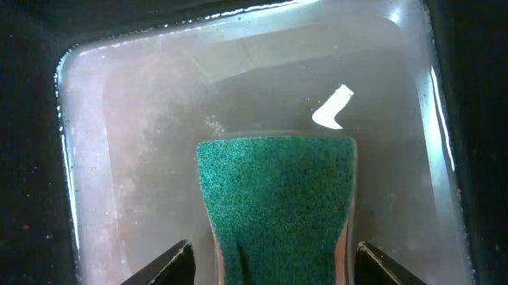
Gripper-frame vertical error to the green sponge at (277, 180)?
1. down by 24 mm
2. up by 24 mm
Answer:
2
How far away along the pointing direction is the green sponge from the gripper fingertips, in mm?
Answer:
10 mm
